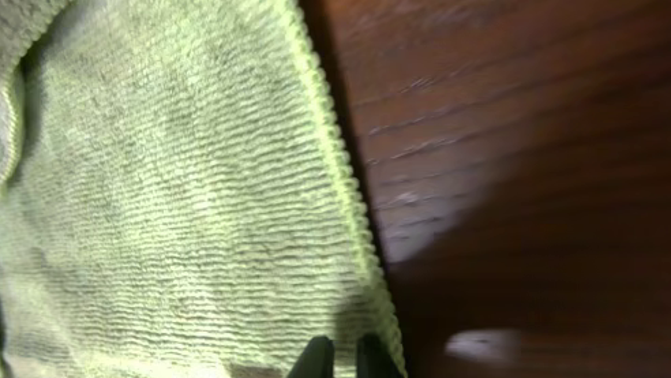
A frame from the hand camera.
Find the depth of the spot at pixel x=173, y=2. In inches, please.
Its depth is about 4.1 inches.
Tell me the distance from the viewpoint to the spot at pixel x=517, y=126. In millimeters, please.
71 millimeters or so.
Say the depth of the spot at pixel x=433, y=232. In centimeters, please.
Roughly 8.3 centimeters.
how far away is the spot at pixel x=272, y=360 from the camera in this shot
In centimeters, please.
11.1 centimeters from the camera.
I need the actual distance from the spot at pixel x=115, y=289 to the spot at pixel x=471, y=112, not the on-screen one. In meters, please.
That's roughly 0.132 meters.
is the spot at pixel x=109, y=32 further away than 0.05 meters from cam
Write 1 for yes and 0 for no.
1
